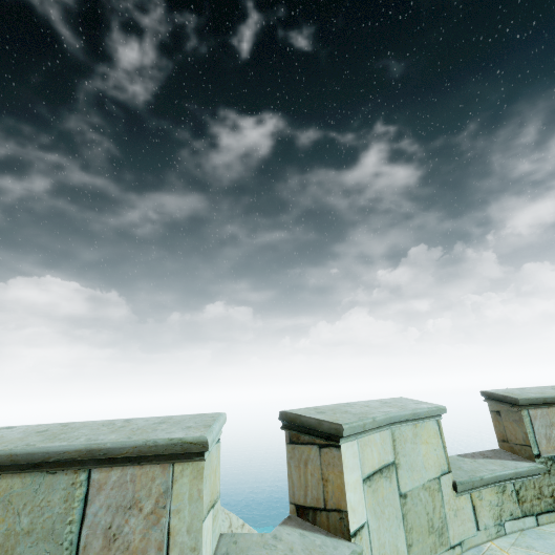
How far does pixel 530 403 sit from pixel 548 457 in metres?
0.68

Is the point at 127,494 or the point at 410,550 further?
the point at 410,550

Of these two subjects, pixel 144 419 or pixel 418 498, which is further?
pixel 418 498

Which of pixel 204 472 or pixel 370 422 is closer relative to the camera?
pixel 204 472

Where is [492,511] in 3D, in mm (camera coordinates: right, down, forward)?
(2542, 2764, 4071)

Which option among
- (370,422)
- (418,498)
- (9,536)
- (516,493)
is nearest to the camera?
(9,536)

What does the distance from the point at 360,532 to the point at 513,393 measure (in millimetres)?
3604

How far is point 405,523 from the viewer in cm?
331

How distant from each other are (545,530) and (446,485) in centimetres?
146

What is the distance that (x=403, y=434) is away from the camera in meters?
3.67

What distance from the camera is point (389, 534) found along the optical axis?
304 cm

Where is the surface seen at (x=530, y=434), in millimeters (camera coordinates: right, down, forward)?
(3419, 2132, 4598)

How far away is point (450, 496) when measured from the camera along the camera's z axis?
386 cm

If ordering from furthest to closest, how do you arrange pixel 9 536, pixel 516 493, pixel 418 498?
1. pixel 516 493
2. pixel 418 498
3. pixel 9 536

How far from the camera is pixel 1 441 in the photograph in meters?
2.48

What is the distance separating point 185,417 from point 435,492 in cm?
288

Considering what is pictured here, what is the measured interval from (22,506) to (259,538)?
1577mm

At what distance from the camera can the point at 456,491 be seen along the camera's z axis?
3.88 meters

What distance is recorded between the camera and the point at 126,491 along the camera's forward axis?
223cm

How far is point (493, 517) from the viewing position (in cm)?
405

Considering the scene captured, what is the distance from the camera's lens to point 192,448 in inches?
88.3

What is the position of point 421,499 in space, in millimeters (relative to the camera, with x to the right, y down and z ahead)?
(1477, 2283, 3542)

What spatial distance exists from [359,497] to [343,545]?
363mm
